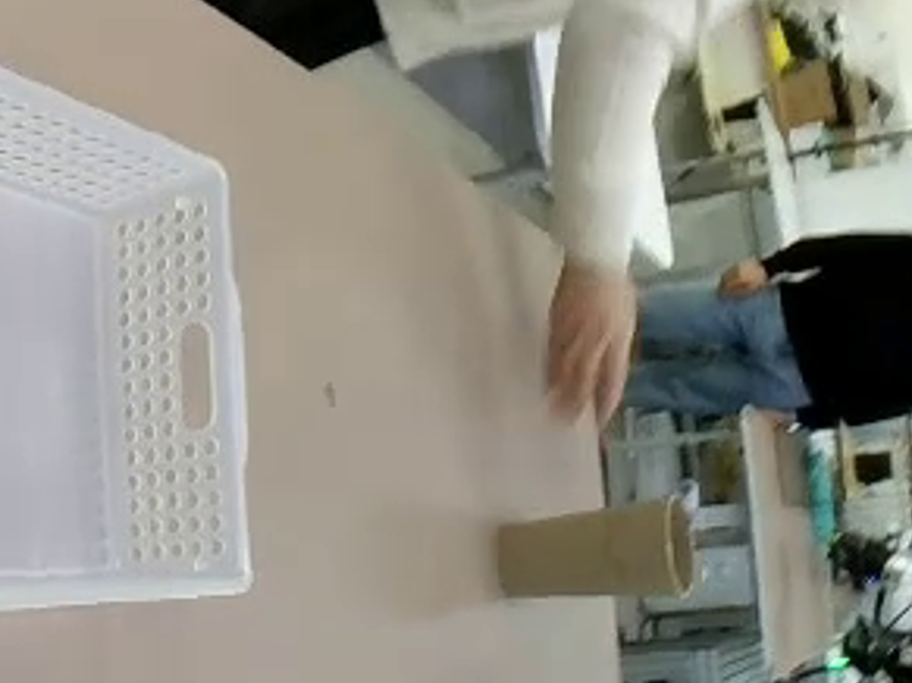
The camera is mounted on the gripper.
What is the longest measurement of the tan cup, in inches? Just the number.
6.4

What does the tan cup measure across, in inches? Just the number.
2.7

